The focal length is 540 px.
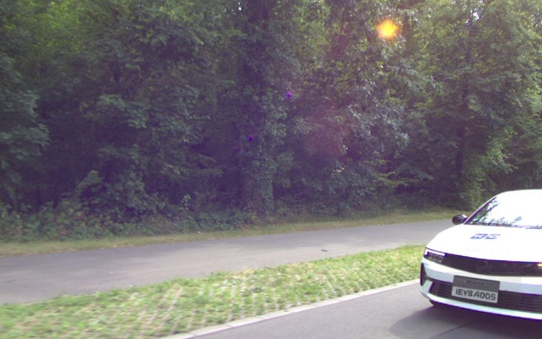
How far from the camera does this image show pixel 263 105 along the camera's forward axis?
1639 centimetres

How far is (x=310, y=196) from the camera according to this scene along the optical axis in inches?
817

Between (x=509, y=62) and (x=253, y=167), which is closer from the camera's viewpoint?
(x=253, y=167)

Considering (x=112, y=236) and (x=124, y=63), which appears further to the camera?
(x=124, y=63)

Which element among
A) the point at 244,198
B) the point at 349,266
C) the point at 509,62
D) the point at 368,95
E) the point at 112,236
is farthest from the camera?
the point at 509,62

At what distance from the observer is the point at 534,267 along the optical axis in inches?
223

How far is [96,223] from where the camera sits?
12.7 meters

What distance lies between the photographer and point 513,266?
5.89 metres

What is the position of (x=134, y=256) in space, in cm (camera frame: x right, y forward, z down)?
(-238, 919, 147)

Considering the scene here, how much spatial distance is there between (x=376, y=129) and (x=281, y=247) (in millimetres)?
9191

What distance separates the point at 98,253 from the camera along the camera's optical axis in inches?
365

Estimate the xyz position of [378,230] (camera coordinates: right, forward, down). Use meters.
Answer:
(2.87, 15.12, 1.60)

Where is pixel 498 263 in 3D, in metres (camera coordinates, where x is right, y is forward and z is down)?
(2.32, 5.87, 0.93)

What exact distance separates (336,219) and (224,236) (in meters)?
6.53

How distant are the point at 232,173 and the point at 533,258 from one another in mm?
16674

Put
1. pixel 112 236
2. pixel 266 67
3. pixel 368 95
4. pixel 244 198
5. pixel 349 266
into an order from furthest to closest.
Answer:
pixel 368 95 → pixel 244 198 → pixel 266 67 → pixel 112 236 → pixel 349 266

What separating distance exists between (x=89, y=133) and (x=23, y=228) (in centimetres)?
608

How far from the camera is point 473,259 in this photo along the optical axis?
6.21m

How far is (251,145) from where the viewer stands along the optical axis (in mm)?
16924

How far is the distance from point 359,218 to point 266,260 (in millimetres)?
9446

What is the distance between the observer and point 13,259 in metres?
8.28

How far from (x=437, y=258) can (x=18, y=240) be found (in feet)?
26.7

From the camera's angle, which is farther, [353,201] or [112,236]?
[353,201]
